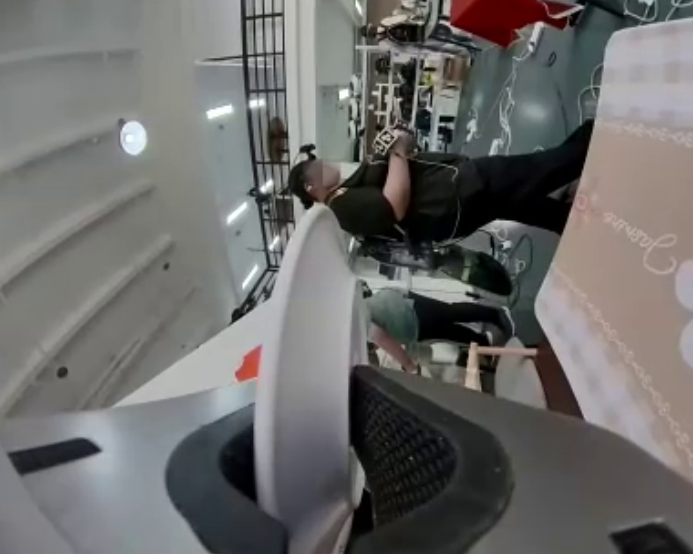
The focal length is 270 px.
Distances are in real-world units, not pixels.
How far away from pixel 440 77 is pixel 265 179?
3.748 m

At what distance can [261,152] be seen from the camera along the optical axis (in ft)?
15.827

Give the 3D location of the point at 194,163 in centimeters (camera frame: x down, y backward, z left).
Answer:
(-232.1, -507.0, 324.2)

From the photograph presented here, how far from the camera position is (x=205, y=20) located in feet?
10.720

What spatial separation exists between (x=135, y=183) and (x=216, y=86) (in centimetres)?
272.2

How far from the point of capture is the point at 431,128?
420.1cm

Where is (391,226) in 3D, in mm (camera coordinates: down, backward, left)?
(-203, -1105, -183)

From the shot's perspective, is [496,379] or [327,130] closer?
[496,379]

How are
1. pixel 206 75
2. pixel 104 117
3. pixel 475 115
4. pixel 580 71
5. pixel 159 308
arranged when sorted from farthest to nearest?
pixel 159 308, pixel 206 75, pixel 104 117, pixel 475 115, pixel 580 71

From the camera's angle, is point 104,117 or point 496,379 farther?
point 104,117

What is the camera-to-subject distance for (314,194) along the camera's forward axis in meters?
1.269

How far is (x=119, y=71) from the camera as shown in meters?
3.277

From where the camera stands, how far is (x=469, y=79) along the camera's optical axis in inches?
121.88

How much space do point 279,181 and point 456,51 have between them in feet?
12.687

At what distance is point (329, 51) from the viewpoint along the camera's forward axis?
12.512 ft

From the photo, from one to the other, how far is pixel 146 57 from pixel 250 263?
19.162 feet

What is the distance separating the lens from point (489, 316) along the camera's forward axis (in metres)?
2.042

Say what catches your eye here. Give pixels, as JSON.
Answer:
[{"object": "plate", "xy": [309, 321]}]
